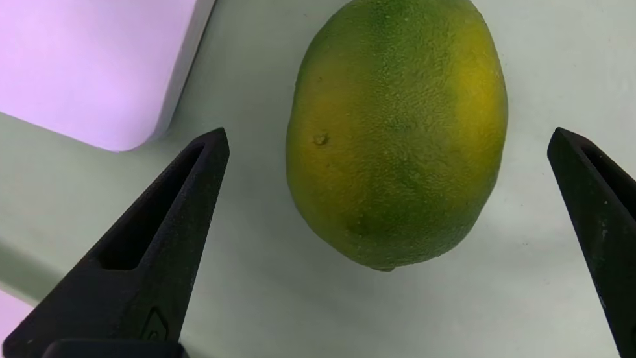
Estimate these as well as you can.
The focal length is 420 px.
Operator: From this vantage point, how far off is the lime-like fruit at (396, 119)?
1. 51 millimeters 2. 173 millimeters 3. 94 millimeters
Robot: 3
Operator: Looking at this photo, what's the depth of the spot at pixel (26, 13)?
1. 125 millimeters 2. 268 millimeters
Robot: 1
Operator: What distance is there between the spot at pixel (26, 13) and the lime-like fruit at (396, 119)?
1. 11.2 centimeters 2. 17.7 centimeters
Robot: 1
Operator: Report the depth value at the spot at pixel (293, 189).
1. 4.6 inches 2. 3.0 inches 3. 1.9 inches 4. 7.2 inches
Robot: 1
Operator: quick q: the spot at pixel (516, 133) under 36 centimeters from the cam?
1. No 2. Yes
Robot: 2
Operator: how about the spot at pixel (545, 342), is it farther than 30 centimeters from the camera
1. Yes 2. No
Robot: 2
